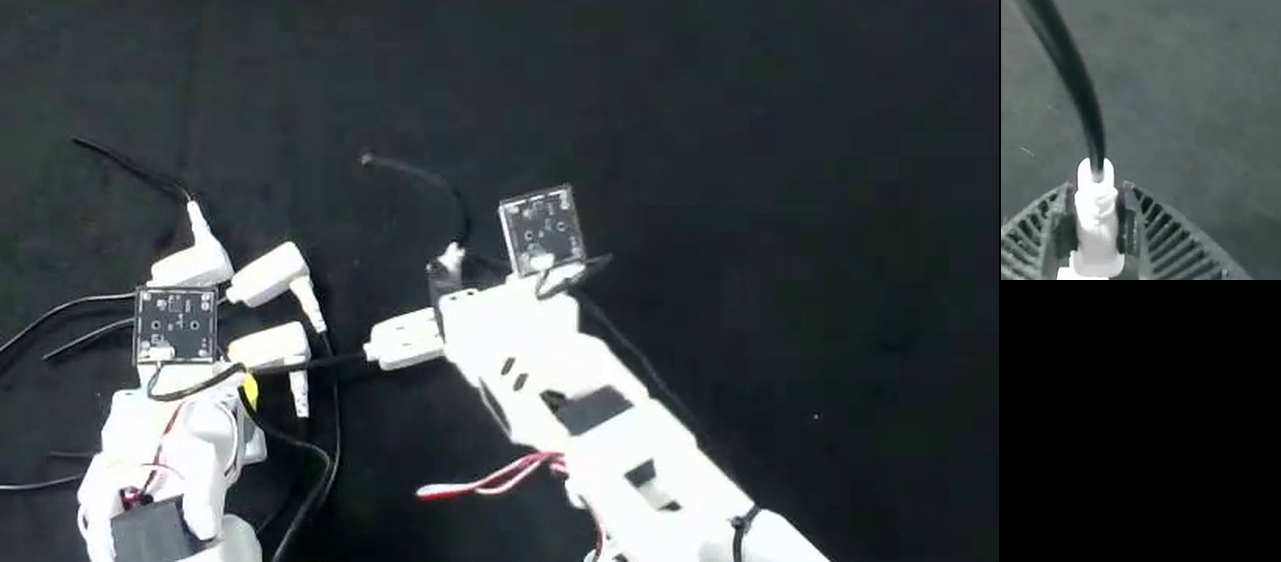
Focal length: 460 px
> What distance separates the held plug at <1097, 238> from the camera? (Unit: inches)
Around 4.9 inches.
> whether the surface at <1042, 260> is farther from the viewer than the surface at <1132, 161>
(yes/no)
No.
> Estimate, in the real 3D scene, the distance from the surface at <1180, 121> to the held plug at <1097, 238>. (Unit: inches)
Around 3.7 inches.
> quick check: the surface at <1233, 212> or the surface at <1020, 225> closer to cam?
The surface at <1020, 225>.
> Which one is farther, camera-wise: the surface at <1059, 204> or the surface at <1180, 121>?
The surface at <1180, 121>.
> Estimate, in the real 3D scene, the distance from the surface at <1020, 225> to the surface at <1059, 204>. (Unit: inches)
Around 0.5 inches.
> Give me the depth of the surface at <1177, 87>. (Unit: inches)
Around 8.5 inches.
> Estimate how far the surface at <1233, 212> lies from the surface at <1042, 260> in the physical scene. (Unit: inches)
Around 4.0 inches.
